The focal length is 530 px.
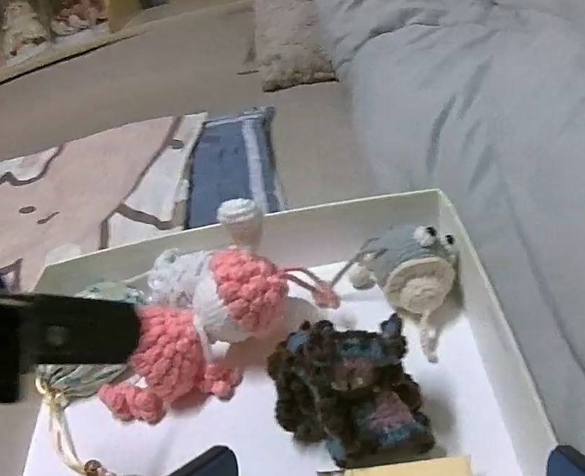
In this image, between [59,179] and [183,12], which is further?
[183,12]

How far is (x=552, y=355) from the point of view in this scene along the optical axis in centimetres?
23.3

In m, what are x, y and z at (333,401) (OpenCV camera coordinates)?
(0.018, 0.074, 0.233)

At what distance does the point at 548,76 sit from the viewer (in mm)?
332

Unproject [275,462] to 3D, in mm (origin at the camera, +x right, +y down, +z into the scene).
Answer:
(-12, 119, 271)

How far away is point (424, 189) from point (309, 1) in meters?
0.502

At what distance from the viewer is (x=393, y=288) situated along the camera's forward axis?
0.324 m

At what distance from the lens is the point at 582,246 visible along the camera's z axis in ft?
0.758

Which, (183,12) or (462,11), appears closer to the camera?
(462,11)

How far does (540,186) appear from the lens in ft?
0.929

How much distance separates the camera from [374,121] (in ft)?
1.624

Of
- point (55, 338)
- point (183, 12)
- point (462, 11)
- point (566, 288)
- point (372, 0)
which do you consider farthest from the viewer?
point (183, 12)

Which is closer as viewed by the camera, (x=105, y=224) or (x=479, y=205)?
(x=479, y=205)

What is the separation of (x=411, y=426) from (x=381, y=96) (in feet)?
1.122

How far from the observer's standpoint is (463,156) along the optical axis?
37.2cm

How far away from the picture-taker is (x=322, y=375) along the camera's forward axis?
0.235 metres

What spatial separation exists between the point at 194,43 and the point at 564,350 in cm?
94.5

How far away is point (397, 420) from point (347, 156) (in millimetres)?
376

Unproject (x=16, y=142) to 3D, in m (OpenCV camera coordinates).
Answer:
(-0.465, -0.171, 0.797)

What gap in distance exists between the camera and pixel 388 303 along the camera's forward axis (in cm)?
33.8

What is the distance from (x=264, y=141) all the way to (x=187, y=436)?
0.367m

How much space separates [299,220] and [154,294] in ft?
0.383

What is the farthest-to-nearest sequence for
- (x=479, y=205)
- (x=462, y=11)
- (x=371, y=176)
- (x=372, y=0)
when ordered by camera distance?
(x=372, y=0) → (x=462, y=11) → (x=371, y=176) → (x=479, y=205)
